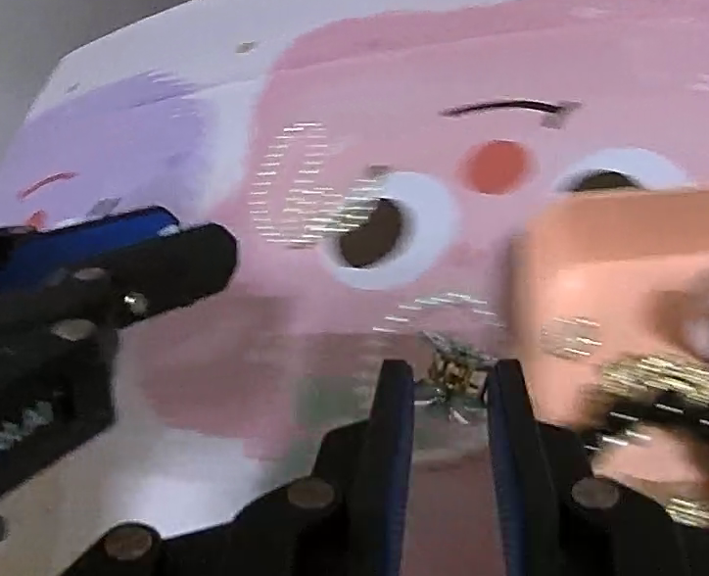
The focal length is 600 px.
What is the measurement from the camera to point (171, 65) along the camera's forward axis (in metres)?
0.471

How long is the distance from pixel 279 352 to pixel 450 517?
0.112 m

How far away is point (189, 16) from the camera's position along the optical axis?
0.509 meters

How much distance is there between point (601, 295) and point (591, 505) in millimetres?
172

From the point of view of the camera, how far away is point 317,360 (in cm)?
26.9

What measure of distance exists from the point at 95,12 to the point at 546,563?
4.821 ft

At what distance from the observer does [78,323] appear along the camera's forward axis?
96mm

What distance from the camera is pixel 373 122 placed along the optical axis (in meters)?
0.334

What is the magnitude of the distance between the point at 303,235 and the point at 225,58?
0.698 ft

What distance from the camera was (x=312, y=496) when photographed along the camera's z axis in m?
0.079

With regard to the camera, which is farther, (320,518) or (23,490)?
(23,490)

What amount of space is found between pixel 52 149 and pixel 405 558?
461mm

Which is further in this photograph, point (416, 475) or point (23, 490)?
point (23, 490)

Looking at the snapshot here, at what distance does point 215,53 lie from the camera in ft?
1.471

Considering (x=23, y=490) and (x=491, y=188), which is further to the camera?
(x=23, y=490)

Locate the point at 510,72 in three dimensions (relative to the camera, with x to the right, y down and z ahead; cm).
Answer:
(8.6, -12.1, 31.3)

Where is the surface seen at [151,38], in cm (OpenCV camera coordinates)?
(-20.3, -23.1, 51.8)

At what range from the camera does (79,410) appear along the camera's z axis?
8.0cm

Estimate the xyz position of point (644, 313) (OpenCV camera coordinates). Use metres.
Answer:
(0.113, 0.012, 0.216)

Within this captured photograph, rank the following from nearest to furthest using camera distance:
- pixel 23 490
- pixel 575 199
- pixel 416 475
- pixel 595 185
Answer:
pixel 575 199
pixel 416 475
pixel 595 185
pixel 23 490

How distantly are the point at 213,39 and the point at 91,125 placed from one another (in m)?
0.132

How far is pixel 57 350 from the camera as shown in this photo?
0.086 m

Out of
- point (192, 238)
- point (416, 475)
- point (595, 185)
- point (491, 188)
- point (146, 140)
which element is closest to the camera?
point (192, 238)
